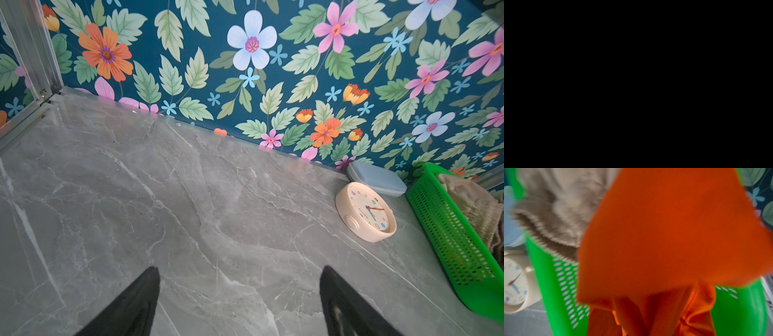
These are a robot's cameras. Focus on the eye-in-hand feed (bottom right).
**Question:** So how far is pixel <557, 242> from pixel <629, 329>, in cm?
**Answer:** The vector from pixel <557, 242> to pixel <629, 329> has a length of 9.9 centimetres.

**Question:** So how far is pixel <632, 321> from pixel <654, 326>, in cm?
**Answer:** The vector from pixel <632, 321> to pixel <654, 326> has a length of 1.6 centimetres.

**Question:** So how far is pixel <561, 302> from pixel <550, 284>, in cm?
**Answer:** The vector from pixel <561, 302> to pixel <550, 284> has a length of 3.1 centimetres.

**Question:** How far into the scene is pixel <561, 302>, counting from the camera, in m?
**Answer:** From the lens, pixel <561, 302> is about 0.142 metres away.

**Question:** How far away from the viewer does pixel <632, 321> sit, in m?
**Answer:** Measured from the camera, pixel <632, 321> is 0.066 metres away.

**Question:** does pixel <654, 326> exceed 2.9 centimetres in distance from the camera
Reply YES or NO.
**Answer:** YES

